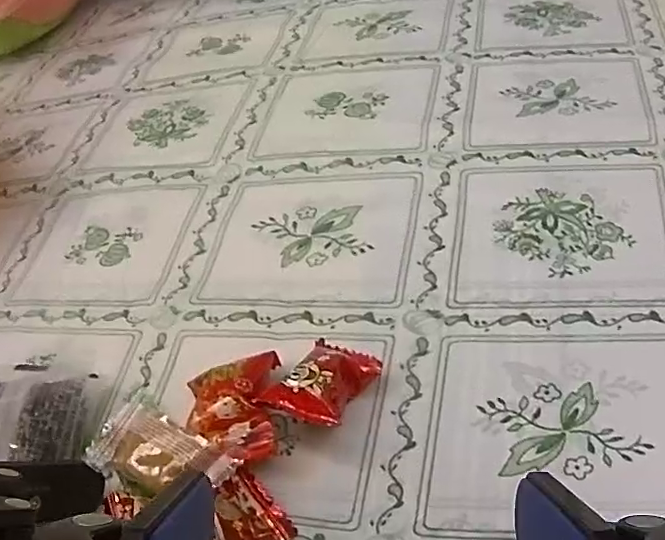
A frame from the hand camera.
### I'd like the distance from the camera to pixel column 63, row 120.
approximately 431 mm

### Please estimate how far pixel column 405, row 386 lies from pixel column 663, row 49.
approximately 234 mm

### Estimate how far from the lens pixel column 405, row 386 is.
approximately 243 mm

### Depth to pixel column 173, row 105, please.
approximately 406 mm

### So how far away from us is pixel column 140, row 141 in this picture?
approximately 385 mm

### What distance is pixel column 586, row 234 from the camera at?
approximately 272 mm

